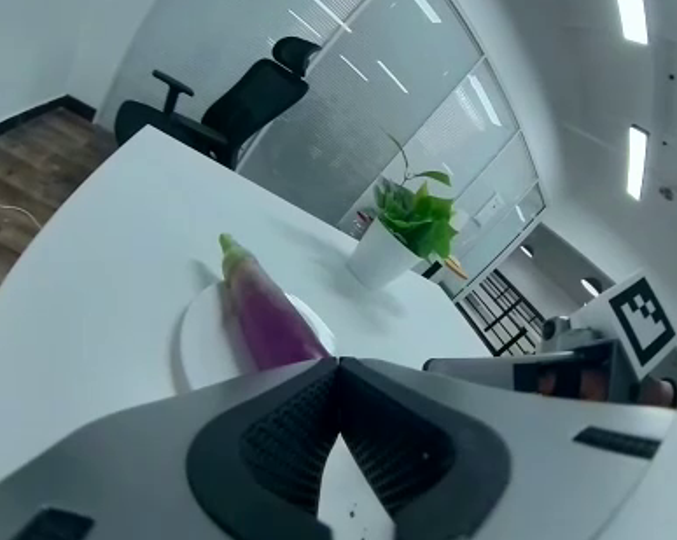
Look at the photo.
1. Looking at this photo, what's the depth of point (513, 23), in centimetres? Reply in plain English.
The depth of point (513, 23) is 152.7 cm.
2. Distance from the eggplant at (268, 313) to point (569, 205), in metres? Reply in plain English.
Point (569, 205) and the eggplant at (268, 313) are 4.962 m apart.
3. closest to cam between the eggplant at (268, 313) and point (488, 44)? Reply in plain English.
Of the two, the eggplant at (268, 313) and point (488, 44), the one nearest the camera is the eggplant at (268, 313).
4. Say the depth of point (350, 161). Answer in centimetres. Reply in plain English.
Along the camera's viewing axis, point (350, 161) is 219.9 cm out.
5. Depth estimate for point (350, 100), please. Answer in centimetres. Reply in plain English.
Point (350, 100) has a depth from the camera of 181.5 cm.
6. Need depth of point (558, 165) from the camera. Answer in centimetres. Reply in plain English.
From where the picture was taken, point (558, 165) is about 296.5 cm away.
